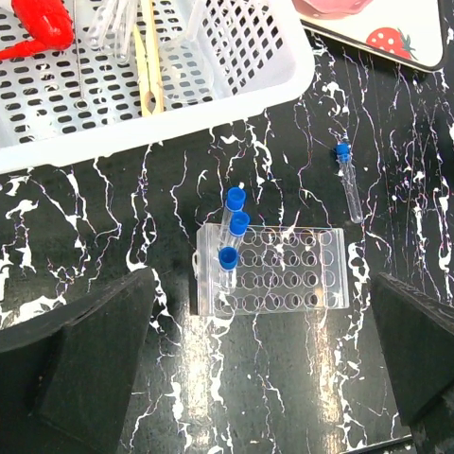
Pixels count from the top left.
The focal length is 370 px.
Give me the fingertip distance to the basket at <25, 122>.
[A] 122 mm [B] 258 mm
Answer: B
Give the horizontal offset in the image from the fingertips to the blue-tipped tube at <341, 150>.
[A] 80 mm left [B] 80 mm right
Answer: B
How far into the scene is the blue-tipped tube at <341, 150>, counting from the camera?
[A] 403 mm [B] 190 mm
Answer: A
